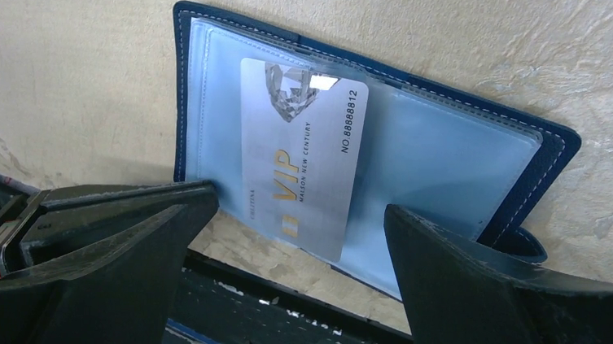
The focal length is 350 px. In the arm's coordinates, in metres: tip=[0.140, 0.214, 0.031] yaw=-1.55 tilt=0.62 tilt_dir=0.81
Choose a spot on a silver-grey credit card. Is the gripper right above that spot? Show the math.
Silver-grey credit card: pixel (305, 157)
Going straight down, the gripper lands at: (298, 203)
Error right in the picture ≈ 0.004 m
Error up in the picture ≈ 0.024 m
Picture right, in the arm's axes = (cos(yaw), sin(yaw)) = (cos(-1.55), sin(-1.55)) = (0.021, -1.000)
Picture up, in the arm's axes = (-sin(yaw), cos(yaw)) = (1.000, 0.021)
Move = error right * picture right + error up * picture up = 0.004 * (0.021, -1.000) + 0.024 * (1.000, 0.021) = (0.024, -0.003) m
Goal = tip + move = (0.140, 0.214) + (0.024, -0.003) = (0.164, 0.211) m
Distance to move = sqrt(0.024^2 + (-0.003)^2) = 0.024 m
Lined up (within 0.02 m)? 0.024 >= 0.02, so no
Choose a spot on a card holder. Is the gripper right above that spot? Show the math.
Card holder: pixel (562, 145)
Going straight down, the gripper lands at: (298, 203)
Error right in the picture ≈ 0.090 m
Error up in the picture ≈ 0.040 m
Picture right, in the arm's axes = (cos(yaw), sin(yaw)) = (cos(-1.55), sin(-1.55)) = (0.021, -1.000)
Picture up, in the arm's axes = (-sin(yaw), cos(yaw)) = (1.000, 0.021)
Move = error right * picture right + error up * picture up = 0.090 * (0.021, -1.000) + 0.040 * (1.000, 0.021) = (0.042, -0.089) m
Goal = tip + move = (0.140, 0.214) + (0.042, -0.089) = (0.182, 0.125) m
Distance to move = sqrt(0.042^2 + (-0.089)^2) = 0.098 m
Lined up (within 0.02 m)? 0.098 >= 0.02, so no
